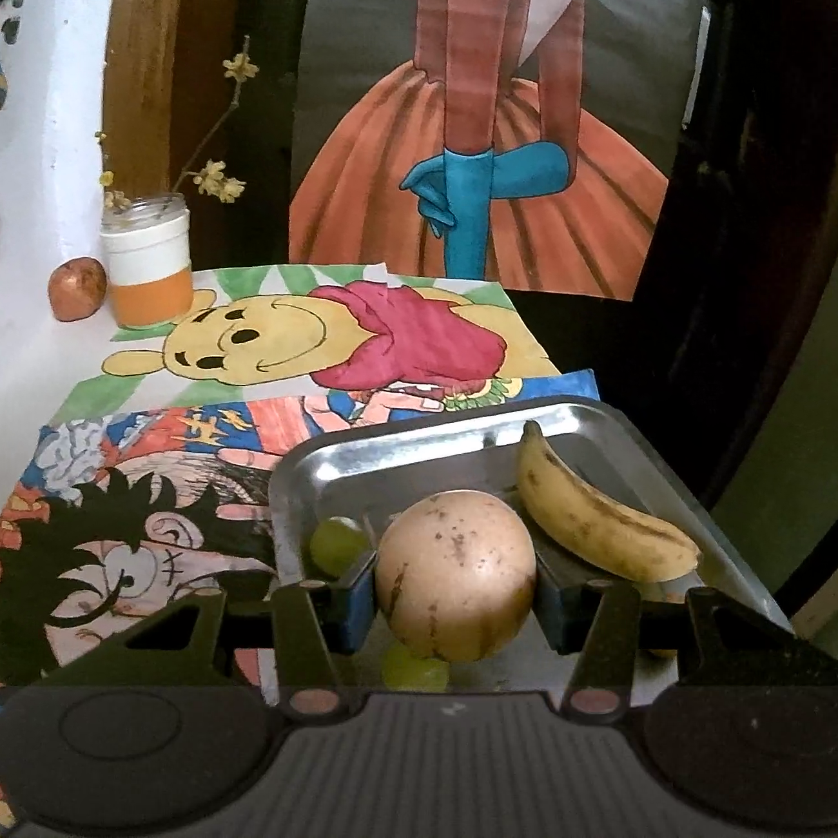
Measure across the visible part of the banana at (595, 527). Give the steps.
True size ≈ 3.2 cm
Endpoints: (575, 556), (616, 500)
Size in the image = √((616 − 575)² + (556 − 500)²) = 69 px
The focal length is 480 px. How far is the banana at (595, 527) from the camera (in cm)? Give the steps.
Depth = focal length × true size / size in the image = 480 × 3.2 / 69 = 22.3 cm
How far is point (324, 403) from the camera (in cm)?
27.6
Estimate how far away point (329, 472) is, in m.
0.243
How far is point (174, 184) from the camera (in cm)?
38.0
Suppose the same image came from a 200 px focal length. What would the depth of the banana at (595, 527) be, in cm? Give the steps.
Depth = focal length × true size / size in the image = 200 × 3.2 / 69 = 9.3 cm
